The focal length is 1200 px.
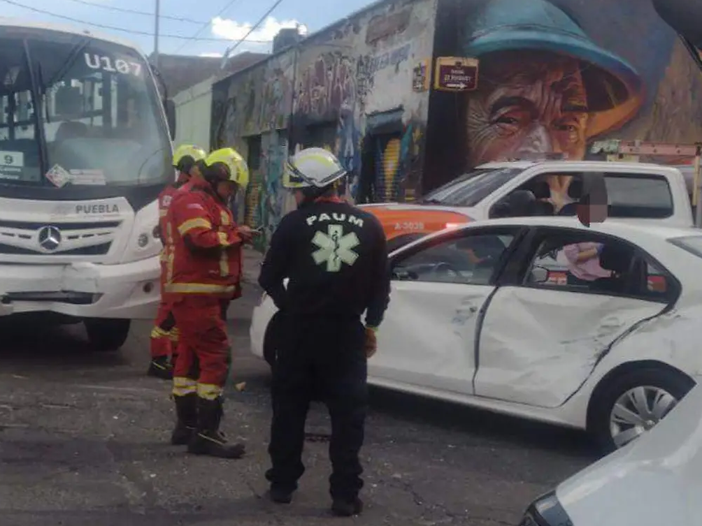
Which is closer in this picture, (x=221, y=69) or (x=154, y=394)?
(x=154, y=394)

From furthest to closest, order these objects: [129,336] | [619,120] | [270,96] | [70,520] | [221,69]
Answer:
1. [221,69]
2. [270,96]
3. [619,120]
4. [129,336]
5. [70,520]

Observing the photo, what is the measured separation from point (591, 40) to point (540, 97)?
3.82 feet

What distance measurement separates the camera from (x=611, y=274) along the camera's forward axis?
7302 millimetres

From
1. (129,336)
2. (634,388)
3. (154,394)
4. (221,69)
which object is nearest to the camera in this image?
(634,388)

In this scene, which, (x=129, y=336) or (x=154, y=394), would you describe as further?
(x=129, y=336)

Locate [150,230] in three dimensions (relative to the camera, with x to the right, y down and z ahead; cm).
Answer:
(-167, -27, 994)

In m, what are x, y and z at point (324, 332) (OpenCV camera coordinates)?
(-0.13, 0.33, 5.72)

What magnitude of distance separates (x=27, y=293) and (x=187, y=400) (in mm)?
2942

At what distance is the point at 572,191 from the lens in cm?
1164

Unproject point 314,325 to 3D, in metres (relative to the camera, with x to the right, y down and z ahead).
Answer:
(-0.18, 0.30, 5.72)

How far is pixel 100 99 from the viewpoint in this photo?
410 inches

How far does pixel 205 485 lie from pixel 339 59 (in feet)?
56.5

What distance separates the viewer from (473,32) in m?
17.8

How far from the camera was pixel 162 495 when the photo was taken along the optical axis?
5997 millimetres

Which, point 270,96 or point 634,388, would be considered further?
point 270,96

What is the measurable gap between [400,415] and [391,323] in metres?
0.68

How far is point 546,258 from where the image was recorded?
25.0ft

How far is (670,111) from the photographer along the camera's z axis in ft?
60.9

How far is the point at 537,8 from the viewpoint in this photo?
17.8 meters

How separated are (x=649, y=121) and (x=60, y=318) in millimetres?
11394

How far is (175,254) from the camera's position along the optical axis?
22.2ft

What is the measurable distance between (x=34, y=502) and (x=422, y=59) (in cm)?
1325
